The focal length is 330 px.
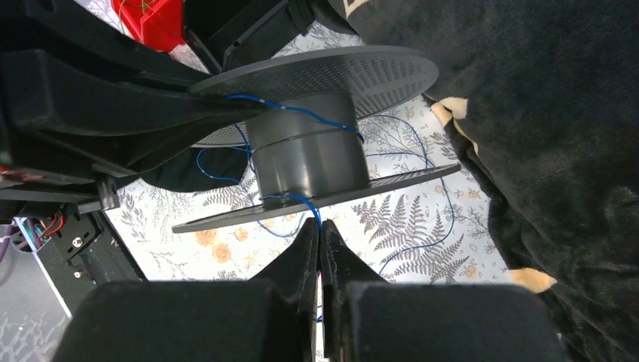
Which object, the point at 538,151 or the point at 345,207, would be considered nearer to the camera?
the point at 538,151

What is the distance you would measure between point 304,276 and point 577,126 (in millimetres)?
273

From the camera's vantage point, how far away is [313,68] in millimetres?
154

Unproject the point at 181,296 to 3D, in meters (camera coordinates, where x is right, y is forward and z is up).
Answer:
(-0.014, 0.033, -0.011)

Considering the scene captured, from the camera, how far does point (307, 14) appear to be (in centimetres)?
46.4

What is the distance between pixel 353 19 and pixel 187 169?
29.8cm

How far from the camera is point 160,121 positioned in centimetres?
13.5

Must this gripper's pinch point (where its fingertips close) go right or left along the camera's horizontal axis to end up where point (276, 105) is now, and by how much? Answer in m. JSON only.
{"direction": "left", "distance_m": 0.027}

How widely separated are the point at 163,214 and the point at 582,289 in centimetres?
51.8

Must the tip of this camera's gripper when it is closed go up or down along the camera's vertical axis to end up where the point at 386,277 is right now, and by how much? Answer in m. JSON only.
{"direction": "down", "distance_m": 0.100}

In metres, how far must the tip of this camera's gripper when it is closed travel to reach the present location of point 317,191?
0.05

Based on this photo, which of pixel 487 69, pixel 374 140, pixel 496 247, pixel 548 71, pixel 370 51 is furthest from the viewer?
pixel 374 140

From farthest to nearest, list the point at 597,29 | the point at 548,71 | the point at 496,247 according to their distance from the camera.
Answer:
the point at 496,247 > the point at 548,71 > the point at 597,29

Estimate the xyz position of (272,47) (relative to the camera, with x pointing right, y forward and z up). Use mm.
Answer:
(-73, 470, 198)

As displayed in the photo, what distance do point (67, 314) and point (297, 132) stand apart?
527 mm

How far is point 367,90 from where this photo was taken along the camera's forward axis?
214 millimetres

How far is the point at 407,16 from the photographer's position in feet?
1.07

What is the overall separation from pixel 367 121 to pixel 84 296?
1.629 feet

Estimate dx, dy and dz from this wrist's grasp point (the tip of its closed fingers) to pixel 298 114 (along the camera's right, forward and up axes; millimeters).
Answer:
(-14, 50, 61)

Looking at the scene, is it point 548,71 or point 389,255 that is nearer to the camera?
point 548,71

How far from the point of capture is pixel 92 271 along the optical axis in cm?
49.4

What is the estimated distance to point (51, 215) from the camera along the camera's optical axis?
501 mm

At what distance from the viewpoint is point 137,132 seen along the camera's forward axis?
0.12m

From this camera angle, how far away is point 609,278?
0.28m

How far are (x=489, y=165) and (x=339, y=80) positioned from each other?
248 mm

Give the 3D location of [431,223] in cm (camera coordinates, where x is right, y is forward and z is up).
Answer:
(13.9, 41.7, -5.0)

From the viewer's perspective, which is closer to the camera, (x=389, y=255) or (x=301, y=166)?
(x=301, y=166)
